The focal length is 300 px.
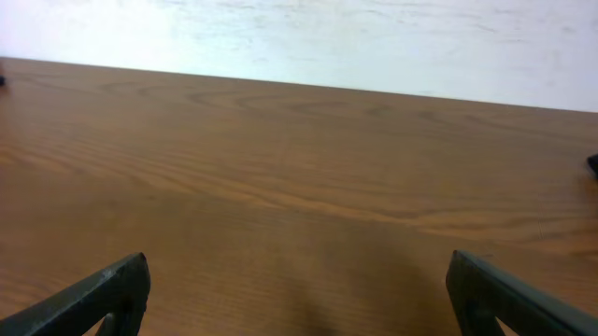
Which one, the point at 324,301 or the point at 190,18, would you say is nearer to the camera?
the point at 324,301

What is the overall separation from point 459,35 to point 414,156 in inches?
9.90

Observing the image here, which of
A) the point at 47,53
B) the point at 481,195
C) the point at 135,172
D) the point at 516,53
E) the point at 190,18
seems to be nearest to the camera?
the point at 481,195

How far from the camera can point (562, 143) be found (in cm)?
44.8

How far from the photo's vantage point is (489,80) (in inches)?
21.18

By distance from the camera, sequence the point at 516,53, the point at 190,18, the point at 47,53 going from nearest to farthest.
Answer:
the point at 516,53
the point at 190,18
the point at 47,53

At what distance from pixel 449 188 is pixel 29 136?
601mm

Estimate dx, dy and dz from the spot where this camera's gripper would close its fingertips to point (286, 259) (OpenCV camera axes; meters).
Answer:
(-0.009, 0.052, 0.191)

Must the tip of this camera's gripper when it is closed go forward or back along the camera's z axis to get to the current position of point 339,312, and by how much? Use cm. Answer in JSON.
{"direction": "forward", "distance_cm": 15.1}

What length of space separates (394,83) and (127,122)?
0.478 metres

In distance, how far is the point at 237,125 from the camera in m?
0.483

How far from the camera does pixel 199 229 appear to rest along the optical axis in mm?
314

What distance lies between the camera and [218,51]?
0.618 metres

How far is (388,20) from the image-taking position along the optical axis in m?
0.517

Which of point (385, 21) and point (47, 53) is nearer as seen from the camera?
point (385, 21)

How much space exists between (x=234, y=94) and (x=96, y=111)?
0.786 feet

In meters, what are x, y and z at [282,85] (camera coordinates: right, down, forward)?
(-0.027, -0.163, 0.609)

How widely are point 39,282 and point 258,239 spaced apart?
0.638 ft

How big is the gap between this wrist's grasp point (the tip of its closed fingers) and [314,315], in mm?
172

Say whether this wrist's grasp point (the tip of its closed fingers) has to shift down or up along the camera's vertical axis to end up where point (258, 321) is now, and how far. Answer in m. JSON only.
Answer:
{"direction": "down", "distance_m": 0.088}

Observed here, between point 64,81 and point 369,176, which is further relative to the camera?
point 64,81

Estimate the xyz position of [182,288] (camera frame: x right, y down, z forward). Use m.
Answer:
(-0.098, 0.106, 0.261)

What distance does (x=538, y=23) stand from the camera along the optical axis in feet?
1.555

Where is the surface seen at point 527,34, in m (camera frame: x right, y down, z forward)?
(0.374, -0.215, 0.485)

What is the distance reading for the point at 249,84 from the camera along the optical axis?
24.12 inches

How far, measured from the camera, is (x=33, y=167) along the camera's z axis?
395mm

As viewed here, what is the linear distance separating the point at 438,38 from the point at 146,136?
1.662ft
